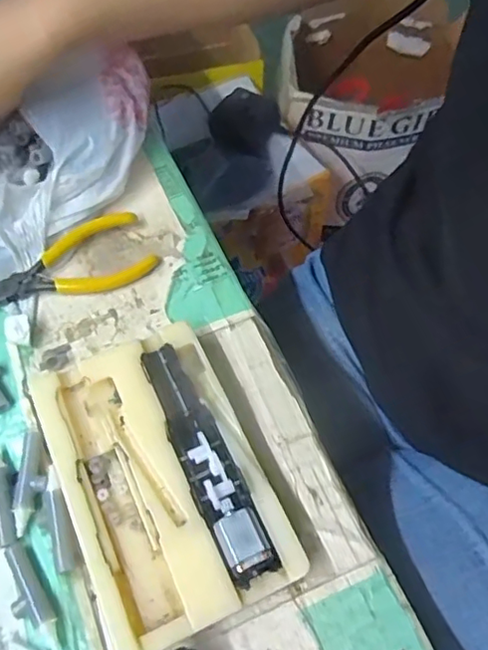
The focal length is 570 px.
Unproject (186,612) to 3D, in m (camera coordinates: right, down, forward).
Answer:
(-0.025, 0.122, 0.246)

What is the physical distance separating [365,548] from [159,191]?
0.814 feet

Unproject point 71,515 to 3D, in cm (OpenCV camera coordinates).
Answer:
(-8.2, 9.0, 27.1)

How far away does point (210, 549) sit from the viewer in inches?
10.14

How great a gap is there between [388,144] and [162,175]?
0.604m

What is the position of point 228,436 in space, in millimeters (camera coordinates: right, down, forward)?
(-8, 54, 283)

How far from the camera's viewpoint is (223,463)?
0.895ft

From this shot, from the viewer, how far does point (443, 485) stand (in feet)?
1.151

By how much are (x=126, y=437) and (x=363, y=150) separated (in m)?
0.738

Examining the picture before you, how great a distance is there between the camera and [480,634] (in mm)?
300

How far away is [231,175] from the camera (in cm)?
76.1

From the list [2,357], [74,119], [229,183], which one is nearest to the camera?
[2,357]

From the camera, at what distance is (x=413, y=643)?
26.2cm

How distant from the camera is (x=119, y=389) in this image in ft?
0.957

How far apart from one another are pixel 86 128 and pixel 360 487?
0.947ft

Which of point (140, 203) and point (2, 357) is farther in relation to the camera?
point (140, 203)

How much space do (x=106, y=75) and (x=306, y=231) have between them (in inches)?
19.15

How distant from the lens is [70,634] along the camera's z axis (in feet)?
0.841

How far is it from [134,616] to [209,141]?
68.1 cm

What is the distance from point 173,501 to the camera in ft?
0.876

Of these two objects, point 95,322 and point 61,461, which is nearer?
point 61,461

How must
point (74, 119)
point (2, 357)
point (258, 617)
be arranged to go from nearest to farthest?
point (258, 617)
point (2, 357)
point (74, 119)

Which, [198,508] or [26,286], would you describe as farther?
[26,286]
